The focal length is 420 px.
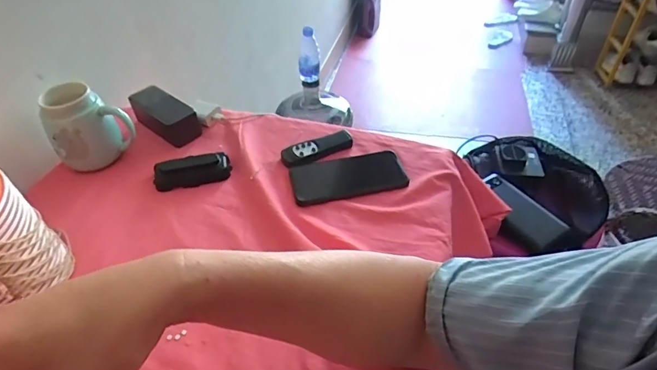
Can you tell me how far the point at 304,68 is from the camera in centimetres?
129.1

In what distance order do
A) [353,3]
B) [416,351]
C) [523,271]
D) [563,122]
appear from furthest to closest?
[353,3], [563,122], [416,351], [523,271]

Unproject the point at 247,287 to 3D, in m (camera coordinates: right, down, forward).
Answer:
(-0.055, 0.069, 0.285)

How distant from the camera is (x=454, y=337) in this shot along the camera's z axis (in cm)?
32.8

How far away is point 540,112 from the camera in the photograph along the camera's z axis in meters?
2.336

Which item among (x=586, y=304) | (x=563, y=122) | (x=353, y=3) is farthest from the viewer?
(x=353, y=3)

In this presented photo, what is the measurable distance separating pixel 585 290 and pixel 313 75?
1151mm

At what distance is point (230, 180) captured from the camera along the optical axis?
62.2 cm

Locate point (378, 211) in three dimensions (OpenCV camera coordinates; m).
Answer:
(0.068, 0.035, 0.567)

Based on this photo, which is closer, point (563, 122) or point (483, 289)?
point (483, 289)

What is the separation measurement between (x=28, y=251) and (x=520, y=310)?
47.6 cm

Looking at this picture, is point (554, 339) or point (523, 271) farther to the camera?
point (523, 271)

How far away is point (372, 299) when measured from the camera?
1.131 ft

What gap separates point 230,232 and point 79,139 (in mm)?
263

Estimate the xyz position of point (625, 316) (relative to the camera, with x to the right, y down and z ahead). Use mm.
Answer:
(173, 76, 244)

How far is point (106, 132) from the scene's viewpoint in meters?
0.633

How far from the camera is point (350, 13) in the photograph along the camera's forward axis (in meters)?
2.331

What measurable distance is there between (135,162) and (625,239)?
3.479 ft

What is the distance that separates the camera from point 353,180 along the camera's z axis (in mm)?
610

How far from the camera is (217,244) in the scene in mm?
547

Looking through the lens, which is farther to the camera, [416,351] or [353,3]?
[353,3]

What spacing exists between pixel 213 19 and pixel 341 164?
1.045 metres

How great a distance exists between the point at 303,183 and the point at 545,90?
238.3 cm
